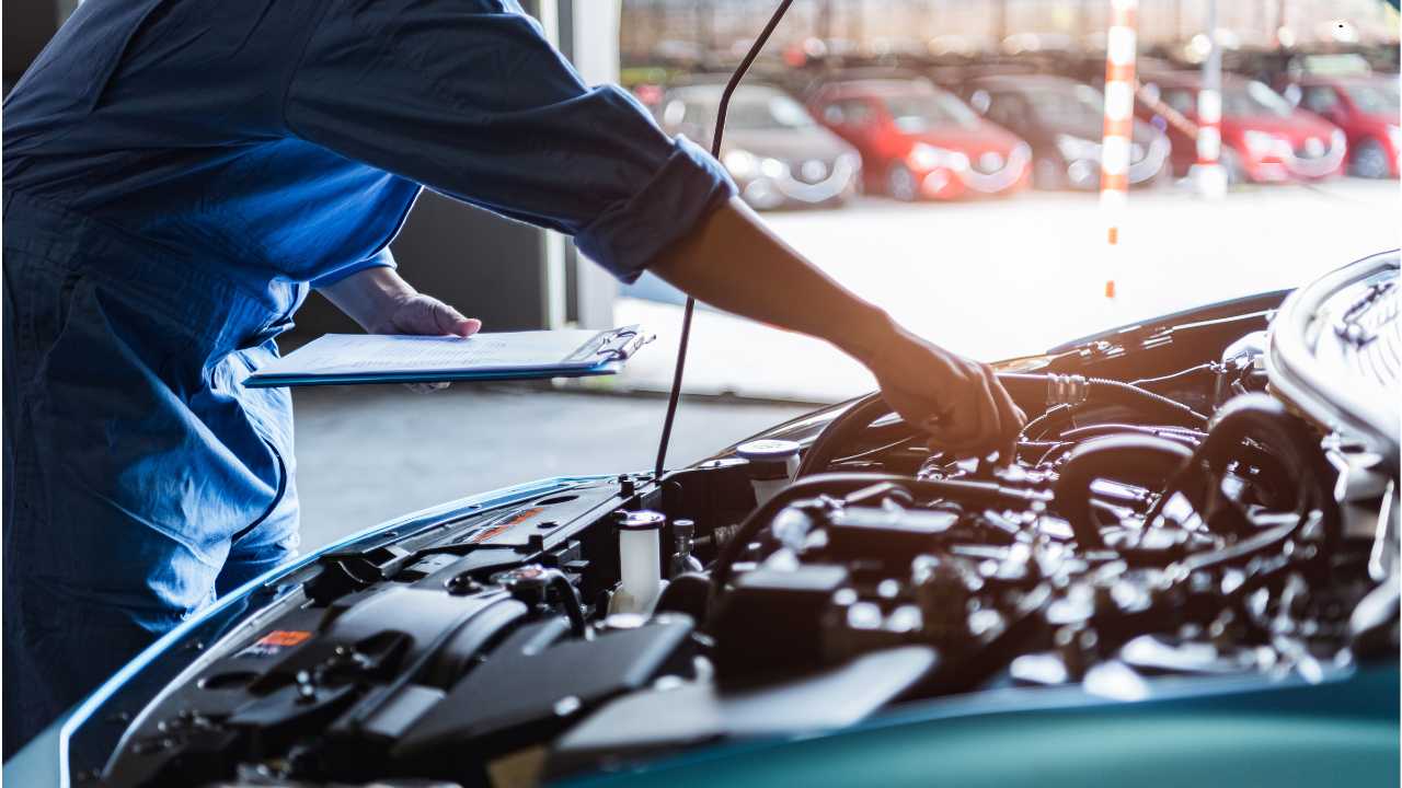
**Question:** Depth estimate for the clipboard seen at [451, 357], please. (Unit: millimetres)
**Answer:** about 1543 millimetres

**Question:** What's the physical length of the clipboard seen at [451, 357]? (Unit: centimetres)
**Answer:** about 30.0 centimetres

